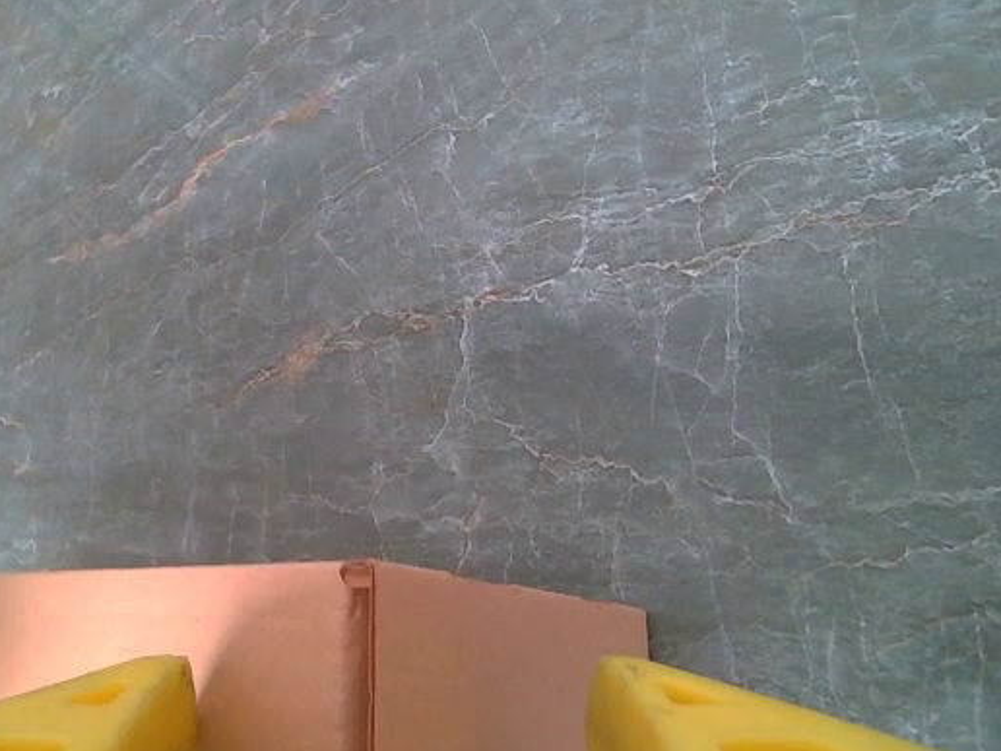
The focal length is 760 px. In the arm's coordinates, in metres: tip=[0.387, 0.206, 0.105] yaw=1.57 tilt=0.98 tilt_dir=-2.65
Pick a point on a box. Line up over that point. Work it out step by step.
Box: pixel (392, 709)
Going straight down, the gripper lands at: (393, 692)
Error right in the picture ≈ 0.004 m
Error up in the picture ≈ -0.002 m
Picture right, in the arm's axes = (cos(yaw), sin(yaw)) = (cos(1.57), sin(1.57)) = (0.001, 1.000)
Picture up, in the arm's axes = (-sin(yaw), cos(yaw)) = (-1.000, 0.001)
Move = error right × picture right + error up × picture up = 0.004 × (0.001, 1.000) + (-0.002) × (-1.000, 0.001) = (0.002, 0.004) m
Target = tip + move = (0.387, 0.206) + (0.002, 0.004) = (0.389, 0.210) m
Distance to move = √(0.002² + 0.004²) = 0.004 m
Lined up to begin with (within 0.02 m)? 0.004 < 0.02, so yes
